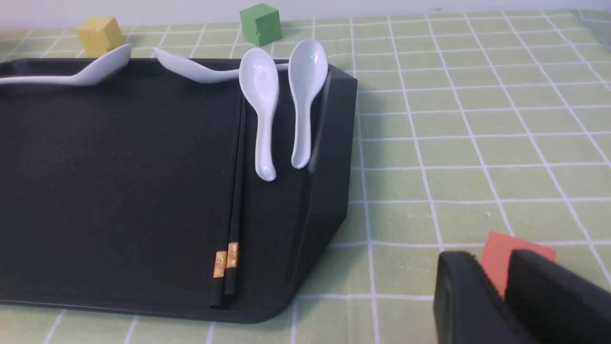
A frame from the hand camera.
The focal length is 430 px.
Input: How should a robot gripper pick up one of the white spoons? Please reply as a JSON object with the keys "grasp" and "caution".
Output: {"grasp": "Close the jaws gently across the narrow handle and lift straight up.", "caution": "Avoid knocking the neighbouring spoon or the wall of the tray."}
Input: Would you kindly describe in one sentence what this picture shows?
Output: The picture shows a black tray holding white spoons and a thin black object, set on a pale greenish surface with grid lines, with a few small coloured blocks around it and part of a dark gripper at the lower right.
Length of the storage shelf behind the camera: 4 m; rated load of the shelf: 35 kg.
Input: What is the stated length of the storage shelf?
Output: 4 m
Input: How far is point (573, 16) from where the picture was taken? Tell me briefly.
Output: Point (573, 16) has a depth from the camera of 51.6 cm.
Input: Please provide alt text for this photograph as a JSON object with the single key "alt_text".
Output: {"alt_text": "White spoons resting in and on the edge of a black tray, with small coloured blocks nearby on a surface marked with a grid."}
